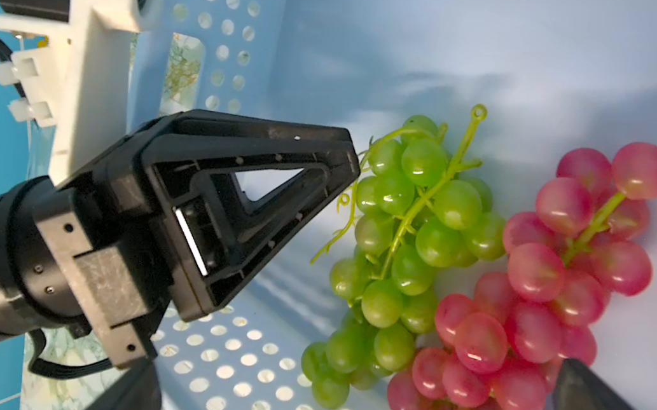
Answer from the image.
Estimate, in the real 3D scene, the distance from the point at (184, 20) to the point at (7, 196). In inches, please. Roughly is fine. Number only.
5
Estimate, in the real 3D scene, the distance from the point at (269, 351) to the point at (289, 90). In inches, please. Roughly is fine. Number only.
6
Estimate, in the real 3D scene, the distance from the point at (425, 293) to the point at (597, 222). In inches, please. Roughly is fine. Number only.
3
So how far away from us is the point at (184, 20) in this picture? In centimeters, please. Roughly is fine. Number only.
24
